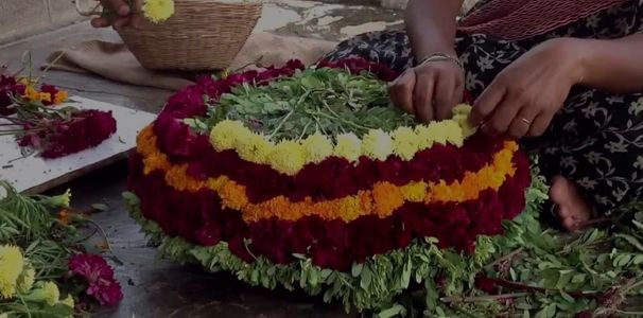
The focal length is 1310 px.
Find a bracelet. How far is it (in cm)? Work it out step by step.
Position in the image: (440, 58)
Edge pixels: (420, 59), (461, 62)
Size in the image = sqrt((461 - 420)^2 + (62 - 59)^2) = 41 px
Actual size: about 5.7 cm
Distance = focal length * actual size / size in the image = 1310 * 5.7 / 41 = 182.1 cm
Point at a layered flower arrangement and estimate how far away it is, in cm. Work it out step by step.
Position in the image: (318, 174)
Edge pixels: (131, 164), (525, 187)
Size in the image = sqrt((525 - 131)^2 + (187 - 164)^2) = 395 px
Actual size: about 49.4 cm
Distance = focal length * actual size / size in the image = 1310 * 49.4 / 395 = 163.8 cm
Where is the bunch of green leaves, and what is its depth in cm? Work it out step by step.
Position in the image: (309, 105)
Edge pixels: (186, 120), (411, 116)
Size in the image = sqrt((411 - 186)^2 + (120 - 116)^2) = 225 px
Actual size: about 30.3 cm
Distance = focal length * actual size / size in the image = 1310 * 30.3 / 225 = 176.4 cm
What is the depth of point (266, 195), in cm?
161.9
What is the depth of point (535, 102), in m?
1.628
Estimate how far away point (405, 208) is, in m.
1.612
